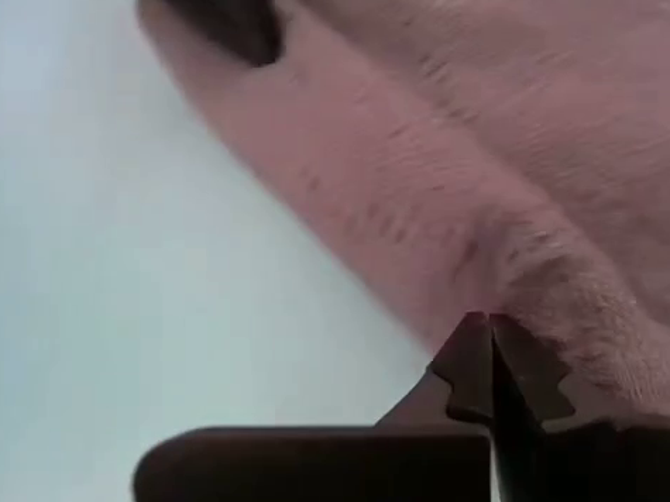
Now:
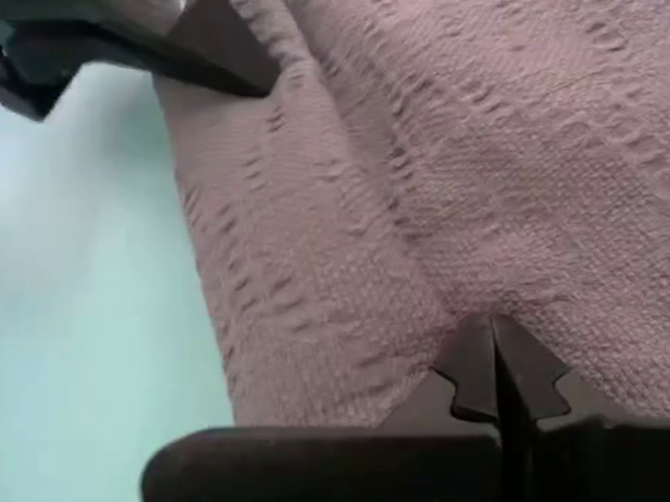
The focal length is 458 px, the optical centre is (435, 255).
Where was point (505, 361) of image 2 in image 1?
on the gripper
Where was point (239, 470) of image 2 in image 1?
on the gripper
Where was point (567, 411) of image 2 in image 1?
on the gripper
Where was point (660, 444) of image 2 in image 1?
on the gripper
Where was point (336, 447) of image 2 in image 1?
on the gripper
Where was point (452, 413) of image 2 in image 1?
on the gripper
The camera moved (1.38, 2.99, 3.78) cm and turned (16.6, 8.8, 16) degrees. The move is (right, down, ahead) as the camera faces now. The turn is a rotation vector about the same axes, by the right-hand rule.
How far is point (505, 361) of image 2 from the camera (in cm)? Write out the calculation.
Match in image 1: it moves with the camera, so can't triangulate
Depth by eye ≈ 7.8 cm
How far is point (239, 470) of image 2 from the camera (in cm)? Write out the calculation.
Match in image 1: it moves with the camera, so can't triangulate
Depth by eye ≈ 3.5 cm
